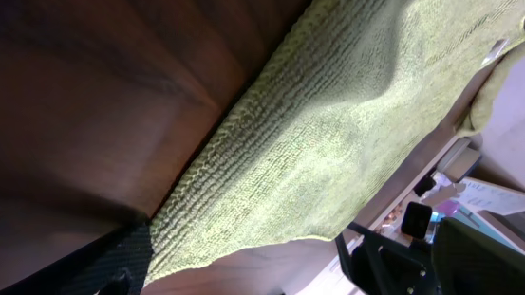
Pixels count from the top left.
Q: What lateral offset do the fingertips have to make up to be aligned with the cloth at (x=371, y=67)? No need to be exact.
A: For the fingers to line up with the cloth at (x=371, y=67), the hand should shift 4 cm right.
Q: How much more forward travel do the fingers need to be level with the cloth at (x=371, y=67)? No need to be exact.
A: The remaining forward travel before the fingers are even with the cloth at (x=371, y=67) is 6 cm.
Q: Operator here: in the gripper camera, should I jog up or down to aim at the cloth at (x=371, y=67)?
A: From the wrist cam's viewpoint, getting the tool on the cloth at (x=371, y=67) means going up.
